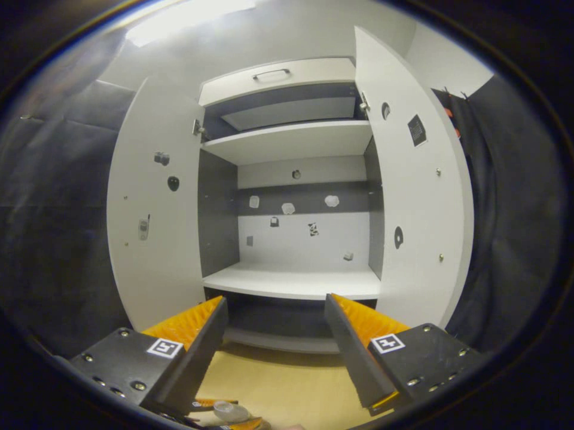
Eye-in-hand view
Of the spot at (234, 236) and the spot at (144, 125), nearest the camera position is the spot at (144, 125).
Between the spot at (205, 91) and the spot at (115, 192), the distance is 47.9 cm.
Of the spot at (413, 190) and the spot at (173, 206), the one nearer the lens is the spot at (413, 190).
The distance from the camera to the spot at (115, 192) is 22.1 cm.
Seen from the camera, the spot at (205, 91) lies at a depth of 45.9 cm.
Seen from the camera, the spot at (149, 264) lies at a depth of 29.0 cm.
